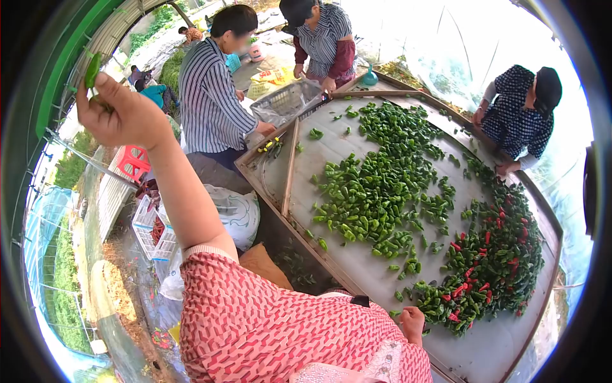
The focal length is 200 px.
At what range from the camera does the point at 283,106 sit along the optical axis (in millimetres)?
1373

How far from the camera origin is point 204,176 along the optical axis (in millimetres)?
1818

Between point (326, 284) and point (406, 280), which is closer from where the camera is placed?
point (406, 280)

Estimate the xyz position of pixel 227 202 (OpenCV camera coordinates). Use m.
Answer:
(-0.480, 0.079, 1.232)

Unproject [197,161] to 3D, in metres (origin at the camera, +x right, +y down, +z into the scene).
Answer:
(-1.166, -0.321, 1.991)

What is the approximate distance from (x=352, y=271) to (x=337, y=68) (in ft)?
3.596

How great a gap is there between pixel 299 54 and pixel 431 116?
96.5 centimetres

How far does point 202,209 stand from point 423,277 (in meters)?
0.751

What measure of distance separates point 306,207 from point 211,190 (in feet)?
2.544

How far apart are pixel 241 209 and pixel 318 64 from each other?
113.4 cm

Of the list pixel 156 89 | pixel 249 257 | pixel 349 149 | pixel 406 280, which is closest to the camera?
pixel 406 280

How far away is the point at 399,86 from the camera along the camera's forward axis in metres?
1.120

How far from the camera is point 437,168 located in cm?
78.4

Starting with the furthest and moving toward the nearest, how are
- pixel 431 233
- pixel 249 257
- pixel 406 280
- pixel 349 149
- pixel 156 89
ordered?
pixel 156 89
pixel 249 257
pixel 349 149
pixel 431 233
pixel 406 280

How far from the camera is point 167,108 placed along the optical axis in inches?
88.90

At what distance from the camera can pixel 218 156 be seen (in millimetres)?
1131

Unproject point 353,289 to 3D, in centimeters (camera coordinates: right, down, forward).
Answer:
(18.6, 35.0, 61.0)

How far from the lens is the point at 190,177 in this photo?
0.259m

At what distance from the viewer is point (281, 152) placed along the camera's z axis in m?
0.982

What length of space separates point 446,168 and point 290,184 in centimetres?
78.7

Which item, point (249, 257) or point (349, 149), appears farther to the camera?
point (249, 257)

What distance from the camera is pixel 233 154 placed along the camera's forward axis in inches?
45.28

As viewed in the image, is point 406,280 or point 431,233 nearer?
point 406,280
